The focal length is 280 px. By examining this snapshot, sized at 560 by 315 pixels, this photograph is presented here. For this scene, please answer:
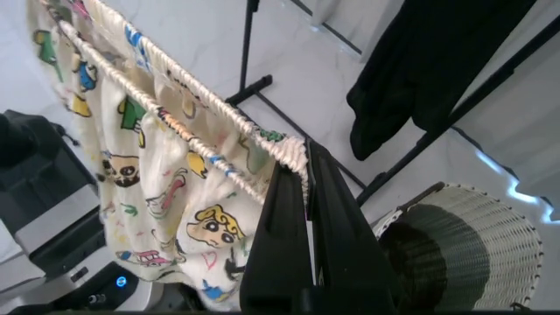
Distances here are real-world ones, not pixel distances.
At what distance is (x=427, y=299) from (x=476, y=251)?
220 millimetres

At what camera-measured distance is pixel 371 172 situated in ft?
4.154

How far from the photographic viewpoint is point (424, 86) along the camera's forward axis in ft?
1.699

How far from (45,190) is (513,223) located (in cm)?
109.5

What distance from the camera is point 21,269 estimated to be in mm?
481

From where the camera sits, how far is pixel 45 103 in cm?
111.9

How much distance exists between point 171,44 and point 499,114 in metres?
1.568

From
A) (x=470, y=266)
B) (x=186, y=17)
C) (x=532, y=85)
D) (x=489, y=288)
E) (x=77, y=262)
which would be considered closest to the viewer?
(x=77, y=262)

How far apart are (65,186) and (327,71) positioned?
1.322 meters

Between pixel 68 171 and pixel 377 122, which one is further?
pixel 377 122

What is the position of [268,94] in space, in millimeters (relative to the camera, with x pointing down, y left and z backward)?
(-310, 51, -1392)

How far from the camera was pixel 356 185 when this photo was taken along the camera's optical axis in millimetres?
1219

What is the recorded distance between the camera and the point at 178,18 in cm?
153.2

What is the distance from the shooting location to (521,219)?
29.44 inches

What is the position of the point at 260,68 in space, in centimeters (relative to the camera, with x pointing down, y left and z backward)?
(-45.8, 9.4, -146.7)

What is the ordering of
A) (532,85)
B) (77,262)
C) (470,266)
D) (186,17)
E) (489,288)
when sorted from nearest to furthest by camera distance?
(77,262), (489,288), (470,266), (532,85), (186,17)

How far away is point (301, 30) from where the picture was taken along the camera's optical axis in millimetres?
1661

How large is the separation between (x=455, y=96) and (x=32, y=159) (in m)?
0.761

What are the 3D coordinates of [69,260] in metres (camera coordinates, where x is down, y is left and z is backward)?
(0.178, 0.362, -0.486)

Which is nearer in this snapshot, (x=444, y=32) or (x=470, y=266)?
(x=444, y=32)

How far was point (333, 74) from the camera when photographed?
60.30 inches

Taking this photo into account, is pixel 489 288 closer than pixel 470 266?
Yes

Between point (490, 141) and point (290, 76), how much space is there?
101.1 cm
